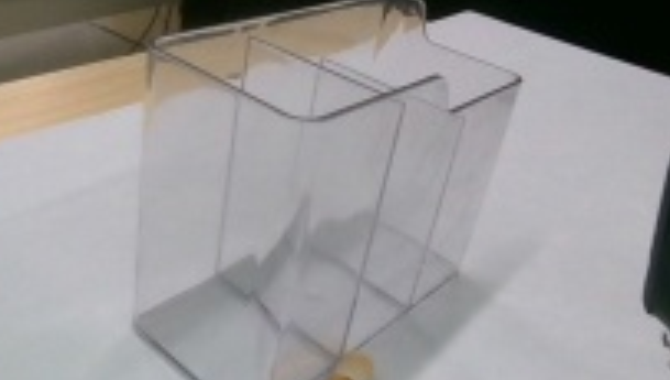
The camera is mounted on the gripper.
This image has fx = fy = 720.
Q1. How far do you reckon the spot at (70,292) is from the spot at (470,328)? (in mm)
A1. 145

Q2. Is the spot at (70,292) more in the foreground than the spot at (486,256)? Yes or no?
A2. yes

Q3. Answer this for the image: the spot at (536,335) closer to the camera than the spot at (325,196)? Yes or no?
A3. no

Q4. Work out how far the spot at (325,196) is from the spot at (536,335). (in mm)
A4. 132

Q5. Tell me the distance from the viewpoint to the spot at (470,328). (in mm)
A5. 277

